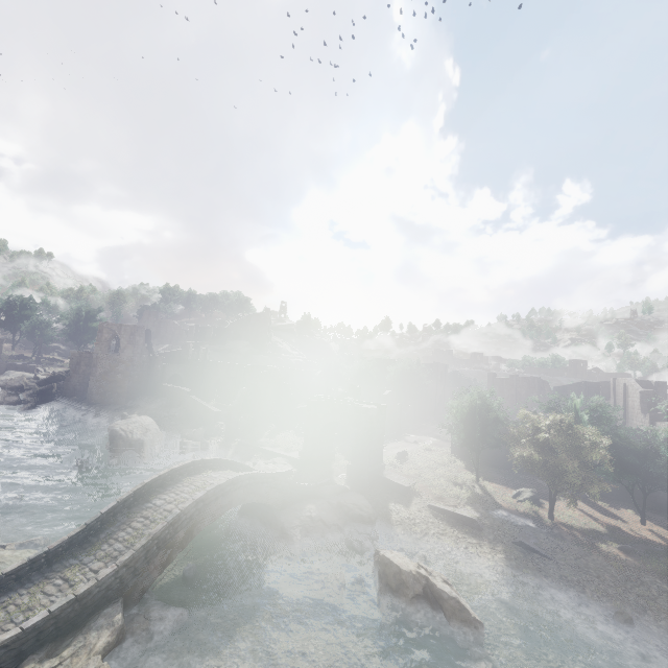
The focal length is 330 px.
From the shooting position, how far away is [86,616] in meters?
12.2

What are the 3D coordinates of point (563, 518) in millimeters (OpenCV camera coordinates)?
(17984, 14461, 26219)

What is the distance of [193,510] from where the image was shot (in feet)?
52.4

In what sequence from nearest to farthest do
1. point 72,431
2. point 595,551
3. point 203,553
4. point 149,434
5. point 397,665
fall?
1. point 397,665
2. point 203,553
3. point 595,551
4. point 149,434
5. point 72,431

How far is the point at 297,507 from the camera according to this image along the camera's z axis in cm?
2220

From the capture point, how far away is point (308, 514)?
2202 centimetres

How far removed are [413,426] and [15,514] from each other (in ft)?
179

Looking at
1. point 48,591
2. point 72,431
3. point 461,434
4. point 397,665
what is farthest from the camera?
point 72,431

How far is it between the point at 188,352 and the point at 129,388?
12102 mm

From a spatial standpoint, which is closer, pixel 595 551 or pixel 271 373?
pixel 595 551

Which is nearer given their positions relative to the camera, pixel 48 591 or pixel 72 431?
pixel 48 591

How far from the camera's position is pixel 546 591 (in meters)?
18.8

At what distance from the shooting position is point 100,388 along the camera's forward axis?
4719 centimetres

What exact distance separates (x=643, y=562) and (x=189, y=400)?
45.3m

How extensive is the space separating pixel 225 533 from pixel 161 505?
6582 mm

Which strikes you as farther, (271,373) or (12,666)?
(271,373)

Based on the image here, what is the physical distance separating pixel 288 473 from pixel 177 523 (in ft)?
44.8

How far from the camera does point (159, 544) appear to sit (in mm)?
14539

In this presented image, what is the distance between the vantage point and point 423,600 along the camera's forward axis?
16266mm

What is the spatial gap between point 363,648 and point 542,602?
10728 millimetres

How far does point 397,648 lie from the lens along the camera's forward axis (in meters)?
14.7

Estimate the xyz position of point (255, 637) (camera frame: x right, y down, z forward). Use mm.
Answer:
(-3325, 12794, 14094)

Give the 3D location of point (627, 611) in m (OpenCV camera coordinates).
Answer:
(15.00, 14.14, 17.05)
